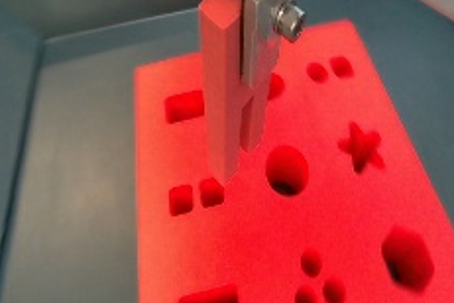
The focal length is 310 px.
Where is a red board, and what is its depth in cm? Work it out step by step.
Location: (331, 242)
Opposite edges: (139, 198), (436, 193)
Apparent size = sqrt((436 - 139)^2 + (198 - 193)^2) = 297 px
Physical size ≈ 22.9 cm
Distance from the camera = focal length * physical size / apparent size = 310 * 22.9 / 297 = 23.9 cm
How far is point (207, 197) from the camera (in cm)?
25.5
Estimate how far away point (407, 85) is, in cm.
34.4
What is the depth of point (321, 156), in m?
0.25
